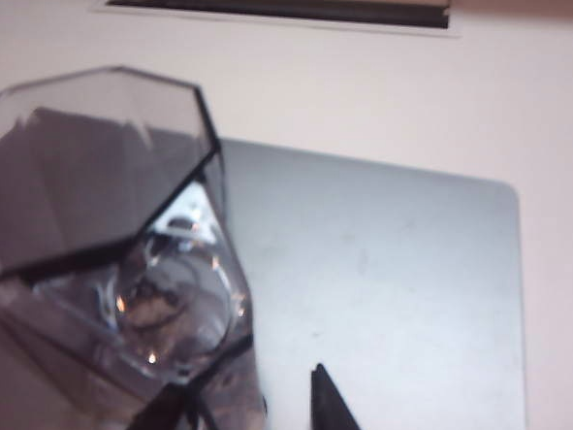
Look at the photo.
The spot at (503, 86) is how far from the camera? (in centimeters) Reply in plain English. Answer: In this image, the depth of the spot at (503, 86) is roughly 34.2 cm.
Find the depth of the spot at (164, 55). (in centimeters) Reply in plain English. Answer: The spot at (164, 55) is at a depth of 40.8 cm.
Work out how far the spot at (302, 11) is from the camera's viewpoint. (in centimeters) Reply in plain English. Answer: Along the camera's viewing axis, the spot at (302, 11) is 46.0 cm out.
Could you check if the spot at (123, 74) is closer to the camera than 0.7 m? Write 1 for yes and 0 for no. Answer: 1
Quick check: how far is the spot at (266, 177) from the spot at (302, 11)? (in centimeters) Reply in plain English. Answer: The estimated distance from the spot at (302, 11) to the spot at (266, 177) is 28.1 cm.
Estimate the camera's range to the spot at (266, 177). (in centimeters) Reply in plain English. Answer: The spot at (266, 177) is at a depth of 25.6 cm.
